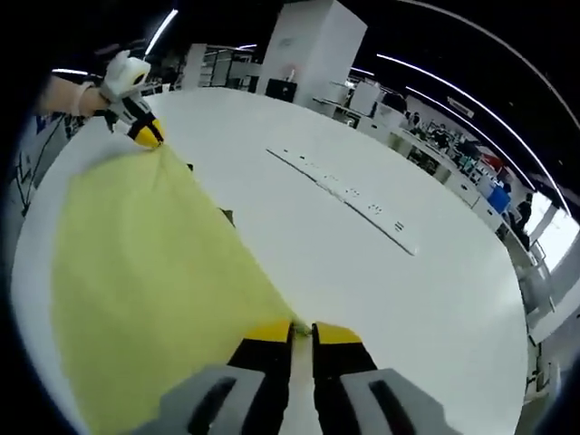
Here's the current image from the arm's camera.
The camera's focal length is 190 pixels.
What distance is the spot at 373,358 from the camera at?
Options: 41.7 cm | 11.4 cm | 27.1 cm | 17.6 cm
11.4 cm
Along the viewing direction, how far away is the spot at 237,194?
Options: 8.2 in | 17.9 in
8.2 in
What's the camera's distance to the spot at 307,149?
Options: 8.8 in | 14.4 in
14.4 in
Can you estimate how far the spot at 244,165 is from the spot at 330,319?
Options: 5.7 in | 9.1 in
9.1 in
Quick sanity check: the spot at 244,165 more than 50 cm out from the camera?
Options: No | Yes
No
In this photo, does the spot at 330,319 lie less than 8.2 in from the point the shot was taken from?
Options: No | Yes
Yes
